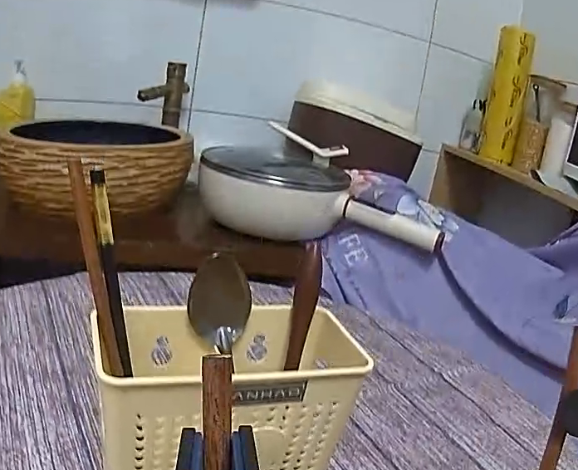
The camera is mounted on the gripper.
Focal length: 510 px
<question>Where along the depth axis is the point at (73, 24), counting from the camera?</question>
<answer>105.4 cm</answer>
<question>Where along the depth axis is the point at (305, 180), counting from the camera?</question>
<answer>85.2 cm</answer>
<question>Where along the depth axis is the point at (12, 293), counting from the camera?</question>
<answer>53.4 cm</answer>
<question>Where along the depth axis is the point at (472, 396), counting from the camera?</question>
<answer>53.3 cm</answer>
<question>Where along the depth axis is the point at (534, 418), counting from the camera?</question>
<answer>51.3 cm</answer>
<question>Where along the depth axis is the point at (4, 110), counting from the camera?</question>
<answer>100.6 cm</answer>
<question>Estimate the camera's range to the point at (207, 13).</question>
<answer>112.9 cm</answer>
